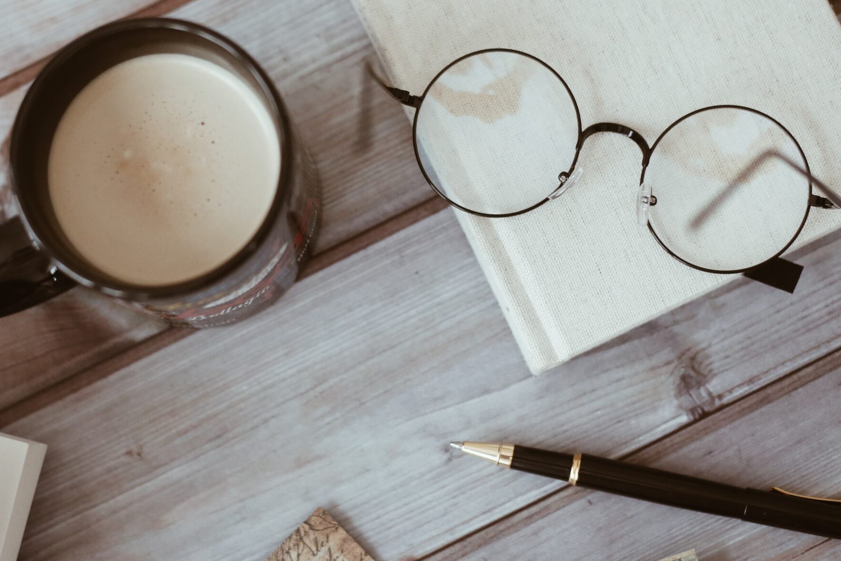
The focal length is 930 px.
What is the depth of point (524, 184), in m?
0.269
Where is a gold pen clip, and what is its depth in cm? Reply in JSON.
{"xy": [829, 501], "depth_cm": 29.0}
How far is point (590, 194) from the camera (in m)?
0.268
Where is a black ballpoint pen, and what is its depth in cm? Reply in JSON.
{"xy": [704, 497], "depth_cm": 28.6}
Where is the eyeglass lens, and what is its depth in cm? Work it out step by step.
Location: (726, 188)
Edge pixels: (670, 250), (781, 127)
Span in the image = sqrt((781 - 670)^2 + (250 - 127)^2) = 166 px
Physical span: about 4.8 cm
Depth = focal length * physical span / span in the image = 930 * 4.8 / 166 = 26.9 cm
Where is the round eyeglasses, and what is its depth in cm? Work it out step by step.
Location: (681, 177)
Edge pixels: (372, 74), (839, 207)
Span in the image = sqrt((839 - 372)^2 + (207 - 74)^2) = 486 px
Physical span: about 14.0 cm
Depth = focal length * physical span / span in the image = 930 * 14.0 / 486 = 26.8 cm
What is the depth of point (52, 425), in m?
0.298
